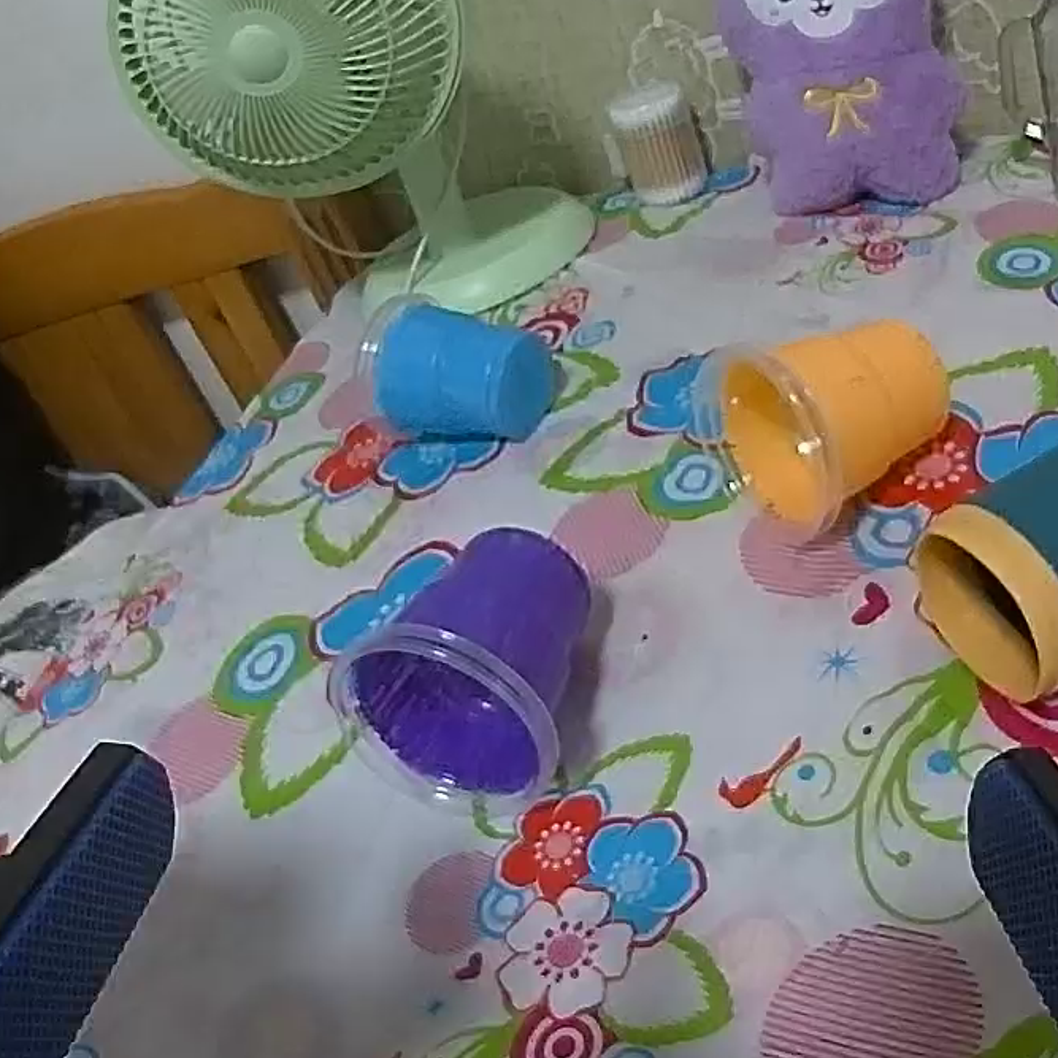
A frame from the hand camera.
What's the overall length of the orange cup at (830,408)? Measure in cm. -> Roughly 9.2 cm
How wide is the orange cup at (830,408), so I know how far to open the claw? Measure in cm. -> Roughly 6.2 cm
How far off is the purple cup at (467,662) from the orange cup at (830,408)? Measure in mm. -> Roughly 151 mm
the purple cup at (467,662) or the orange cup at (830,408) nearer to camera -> The purple cup
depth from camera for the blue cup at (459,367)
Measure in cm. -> Roughly 46.7 cm
